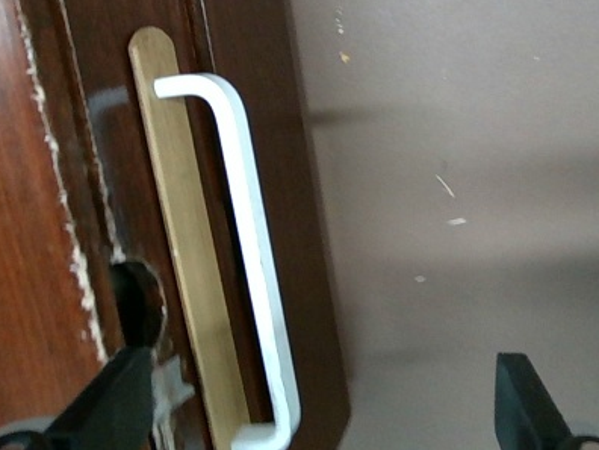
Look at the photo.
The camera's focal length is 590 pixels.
How far is the white U-shaped bar handle from the fingertips, broken down into sideways, up-down and forward-back (centimetres)? Roughly is fine. Answer in a sentence.
That's 3 cm left, 7 cm down and 8 cm forward.

